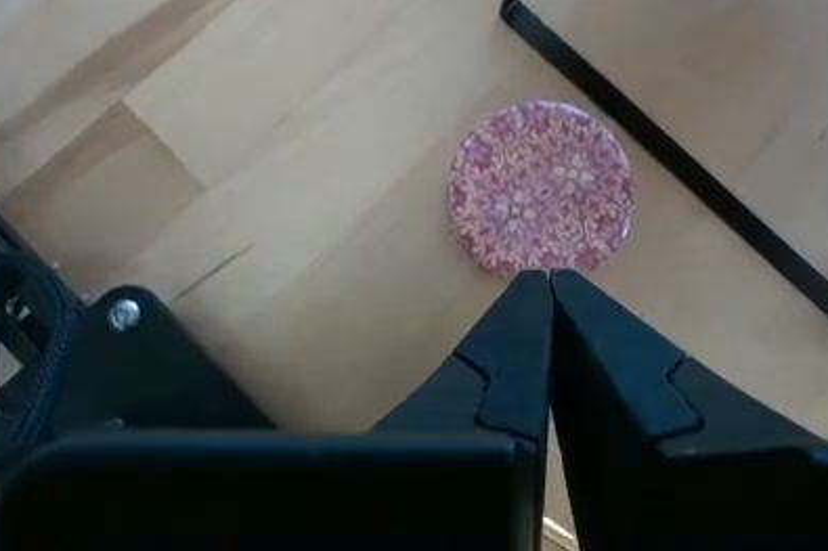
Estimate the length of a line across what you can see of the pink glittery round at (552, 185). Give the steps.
Physical span ≈ 6.0 cm
Edges: (450, 193), (632, 180)
Span in pixels = √((632 - 450)² + (193 - 180)²) = 182 px
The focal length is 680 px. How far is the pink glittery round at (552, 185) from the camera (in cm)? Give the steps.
Distance from the camera = focal length × physical span / span in pixels = 680 × 6.0 / 182 = 22.4 cm
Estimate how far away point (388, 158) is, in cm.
26.1
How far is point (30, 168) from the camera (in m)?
0.250
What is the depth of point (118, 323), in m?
0.220
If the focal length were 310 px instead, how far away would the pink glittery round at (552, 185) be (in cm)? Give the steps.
Distance from the camera = focal length × physical span / span in pixels = 310 × 6.0 / 182 = 10.2 cm
